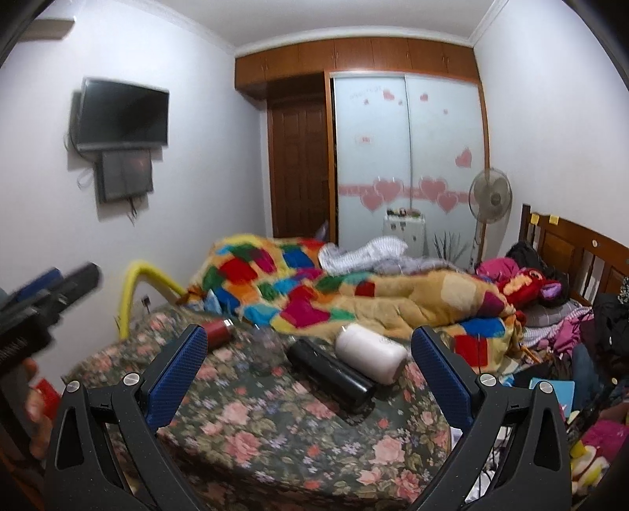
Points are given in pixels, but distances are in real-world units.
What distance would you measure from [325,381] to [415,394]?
0.596 ft

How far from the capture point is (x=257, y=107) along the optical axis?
2642 mm

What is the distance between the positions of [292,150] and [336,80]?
1113 mm

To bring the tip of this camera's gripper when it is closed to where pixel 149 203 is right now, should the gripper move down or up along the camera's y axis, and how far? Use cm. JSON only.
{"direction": "up", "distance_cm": 42.1}

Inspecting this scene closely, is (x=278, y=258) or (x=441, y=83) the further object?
(x=441, y=83)

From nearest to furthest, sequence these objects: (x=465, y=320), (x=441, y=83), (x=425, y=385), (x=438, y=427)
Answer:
(x=438, y=427) < (x=425, y=385) < (x=465, y=320) < (x=441, y=83)

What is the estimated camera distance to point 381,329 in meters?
0.728

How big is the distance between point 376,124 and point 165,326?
7.287 ft

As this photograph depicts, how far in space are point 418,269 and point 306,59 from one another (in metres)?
2.291

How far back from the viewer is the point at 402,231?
6.057ft

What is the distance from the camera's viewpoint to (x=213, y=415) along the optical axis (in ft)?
1.172

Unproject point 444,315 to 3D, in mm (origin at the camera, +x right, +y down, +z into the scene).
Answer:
(443, 177, 678)

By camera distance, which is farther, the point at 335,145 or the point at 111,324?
the point at 335,145

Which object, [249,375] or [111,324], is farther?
[111,324]

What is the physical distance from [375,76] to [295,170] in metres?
1.511

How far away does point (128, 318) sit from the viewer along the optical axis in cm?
114.6

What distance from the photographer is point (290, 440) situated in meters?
0.315

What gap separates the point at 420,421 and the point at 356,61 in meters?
2.600

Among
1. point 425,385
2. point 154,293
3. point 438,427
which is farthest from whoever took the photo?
point 154,293

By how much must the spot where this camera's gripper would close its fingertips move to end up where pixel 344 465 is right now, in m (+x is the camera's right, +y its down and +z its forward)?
(0.056, 0.272, 0.134)

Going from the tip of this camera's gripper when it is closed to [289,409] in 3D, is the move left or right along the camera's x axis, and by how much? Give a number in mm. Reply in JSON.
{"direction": "left", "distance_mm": 32}

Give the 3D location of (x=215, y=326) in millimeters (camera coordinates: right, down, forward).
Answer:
(-221, 161, 545)

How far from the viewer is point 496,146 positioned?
1.480 metres

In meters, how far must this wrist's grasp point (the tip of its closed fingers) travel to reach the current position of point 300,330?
0.625

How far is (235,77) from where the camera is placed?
2.054 metres

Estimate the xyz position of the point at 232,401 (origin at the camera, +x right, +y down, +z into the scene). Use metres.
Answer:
(-0.142, 0.270, 0.393)

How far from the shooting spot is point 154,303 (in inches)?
57.39
